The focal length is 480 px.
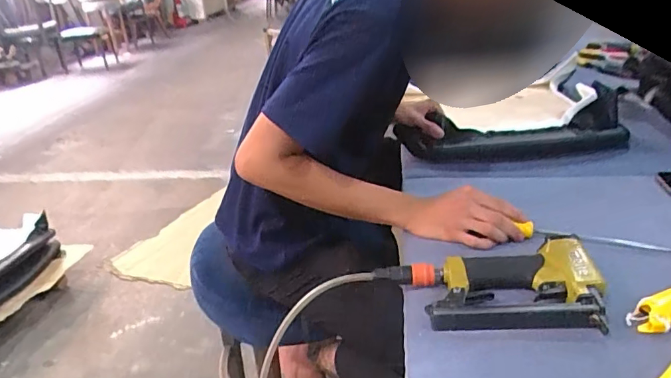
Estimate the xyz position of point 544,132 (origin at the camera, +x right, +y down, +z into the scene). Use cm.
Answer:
(41.7, -11.2, 96.9)

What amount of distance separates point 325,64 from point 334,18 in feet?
0.227

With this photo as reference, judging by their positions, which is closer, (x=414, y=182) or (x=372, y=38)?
(x=372, y=38)

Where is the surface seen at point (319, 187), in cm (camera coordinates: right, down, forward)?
(-2.3, -0.2, 70.8)

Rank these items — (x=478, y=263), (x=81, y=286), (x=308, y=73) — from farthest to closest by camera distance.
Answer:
(x=81, y=286), (x=308, y=73), (x=478, y=263)

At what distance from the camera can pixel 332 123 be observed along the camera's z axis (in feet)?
2.705

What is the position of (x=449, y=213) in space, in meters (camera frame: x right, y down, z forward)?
(0.166, 0.035, 0.707)

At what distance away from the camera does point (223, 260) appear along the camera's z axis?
975 mm

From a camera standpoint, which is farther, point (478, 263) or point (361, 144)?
point (361, 144)

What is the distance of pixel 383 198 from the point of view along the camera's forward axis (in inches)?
28.63

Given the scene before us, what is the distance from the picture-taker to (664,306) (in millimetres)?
547

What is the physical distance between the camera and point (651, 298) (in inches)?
21.70

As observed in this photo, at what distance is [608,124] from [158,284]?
1754 millimetres

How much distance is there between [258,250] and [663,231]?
707 millimetres

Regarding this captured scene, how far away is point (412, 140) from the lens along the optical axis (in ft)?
3.388

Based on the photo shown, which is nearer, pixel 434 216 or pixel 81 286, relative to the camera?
pixel 434 216

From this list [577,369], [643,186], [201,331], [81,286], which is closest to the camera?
[577,369]

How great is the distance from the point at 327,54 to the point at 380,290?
38.0 centimetres

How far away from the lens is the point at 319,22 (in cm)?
70.2

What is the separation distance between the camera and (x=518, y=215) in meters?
0.696

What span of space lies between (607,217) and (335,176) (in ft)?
1.672

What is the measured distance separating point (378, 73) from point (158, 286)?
165.5cm

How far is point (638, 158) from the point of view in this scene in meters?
0.965
